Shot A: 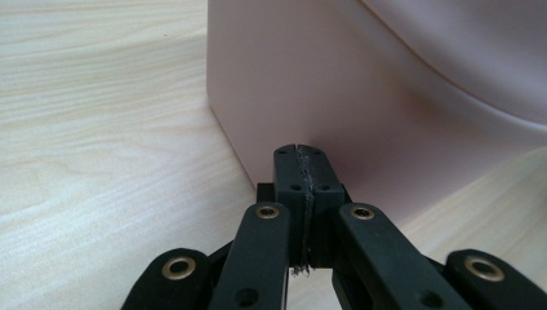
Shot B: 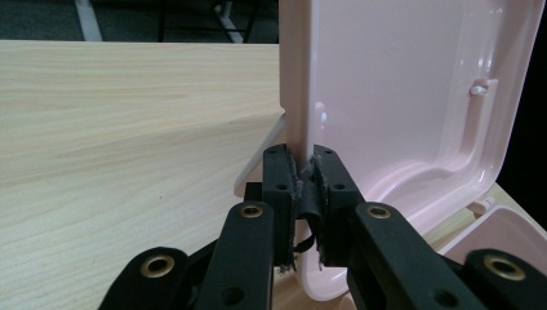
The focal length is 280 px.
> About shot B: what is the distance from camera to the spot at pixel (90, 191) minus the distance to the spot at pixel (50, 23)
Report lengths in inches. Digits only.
-38.9
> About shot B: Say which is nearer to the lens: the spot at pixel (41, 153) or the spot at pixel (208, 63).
spot at pixel (41, 153)
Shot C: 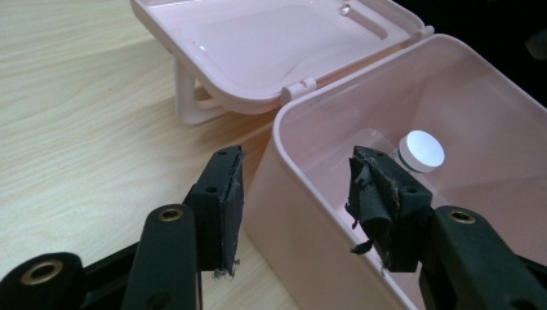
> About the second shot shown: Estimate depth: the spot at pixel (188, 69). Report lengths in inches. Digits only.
15.5
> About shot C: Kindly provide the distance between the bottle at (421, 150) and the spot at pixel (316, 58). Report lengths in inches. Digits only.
5.3
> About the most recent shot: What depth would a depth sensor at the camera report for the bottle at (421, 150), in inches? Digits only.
10.2
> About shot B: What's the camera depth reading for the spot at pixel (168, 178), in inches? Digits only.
10.9
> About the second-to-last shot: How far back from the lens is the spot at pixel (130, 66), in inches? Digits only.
14.0
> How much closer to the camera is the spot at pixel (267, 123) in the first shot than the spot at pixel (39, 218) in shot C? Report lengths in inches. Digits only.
2.7
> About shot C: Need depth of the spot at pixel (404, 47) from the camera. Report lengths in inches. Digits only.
9.2
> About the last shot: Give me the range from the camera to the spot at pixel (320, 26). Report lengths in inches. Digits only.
10.6
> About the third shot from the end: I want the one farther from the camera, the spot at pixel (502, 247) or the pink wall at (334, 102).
spot at pixel (502, 247)
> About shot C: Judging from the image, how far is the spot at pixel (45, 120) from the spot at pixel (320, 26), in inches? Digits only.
10.2
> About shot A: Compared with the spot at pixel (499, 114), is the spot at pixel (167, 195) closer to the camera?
no
